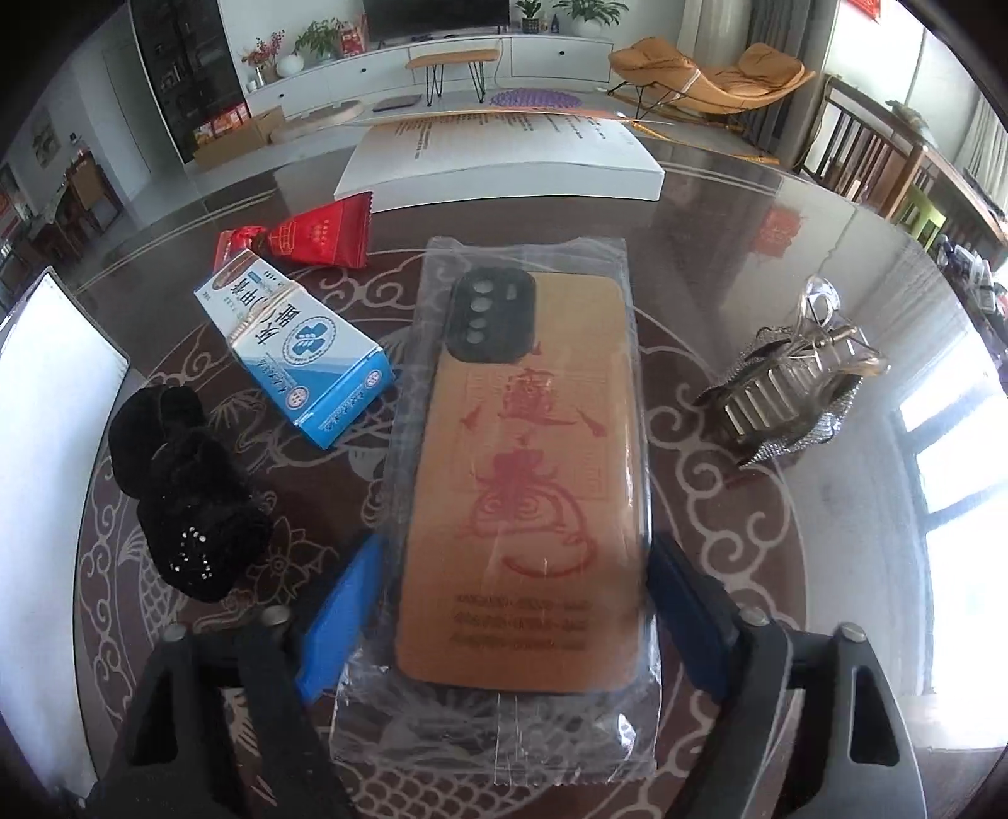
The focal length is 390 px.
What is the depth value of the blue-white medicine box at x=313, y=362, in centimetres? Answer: 12.5 centimetres
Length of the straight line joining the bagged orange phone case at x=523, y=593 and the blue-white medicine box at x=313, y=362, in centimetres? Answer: 10.5 centimetres
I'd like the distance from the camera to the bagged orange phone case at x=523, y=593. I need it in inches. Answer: 4.0 inches
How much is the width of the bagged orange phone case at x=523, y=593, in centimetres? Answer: 7.1 centimetres
